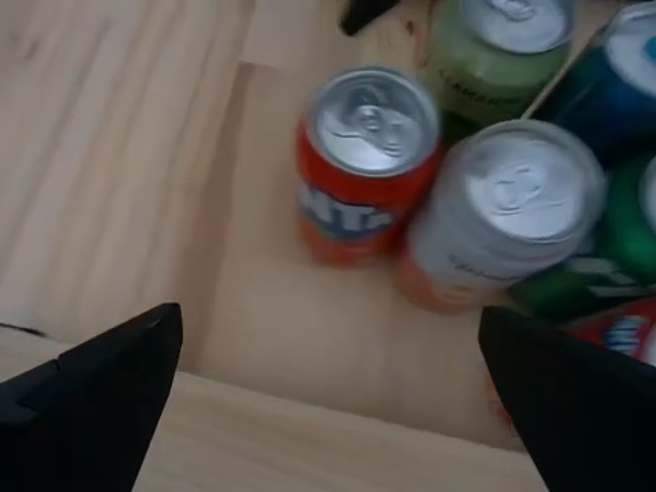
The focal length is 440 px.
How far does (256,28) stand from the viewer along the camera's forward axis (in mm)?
348

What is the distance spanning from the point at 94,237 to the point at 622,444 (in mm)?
298

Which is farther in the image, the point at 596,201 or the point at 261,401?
the point at 261,401

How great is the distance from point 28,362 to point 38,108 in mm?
200

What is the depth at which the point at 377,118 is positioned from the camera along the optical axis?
18.8cm

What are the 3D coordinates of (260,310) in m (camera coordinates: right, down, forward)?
(-0.043, 0.041, 0.278)

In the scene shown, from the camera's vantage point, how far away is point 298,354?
271mm

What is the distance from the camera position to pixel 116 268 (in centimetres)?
28.0

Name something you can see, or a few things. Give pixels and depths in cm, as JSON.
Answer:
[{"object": "silver-topped neighbour", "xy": [500, 211], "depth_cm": 18.1}, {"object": "orange Fanta can", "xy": [368, 164], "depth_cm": 18.1}]

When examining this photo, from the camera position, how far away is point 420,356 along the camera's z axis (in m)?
0.276

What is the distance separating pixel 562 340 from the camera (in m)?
0.087

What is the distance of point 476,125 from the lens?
241 mm

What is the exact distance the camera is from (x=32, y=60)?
32.8 centimetres

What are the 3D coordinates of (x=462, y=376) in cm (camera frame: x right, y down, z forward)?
(8.1, 7.9, 27.3)

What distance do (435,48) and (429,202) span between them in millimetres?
83

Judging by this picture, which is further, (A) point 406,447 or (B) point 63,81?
(B) point 63,81

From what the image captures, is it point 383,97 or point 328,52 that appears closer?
point 383,97

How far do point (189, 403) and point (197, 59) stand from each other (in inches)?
10.04
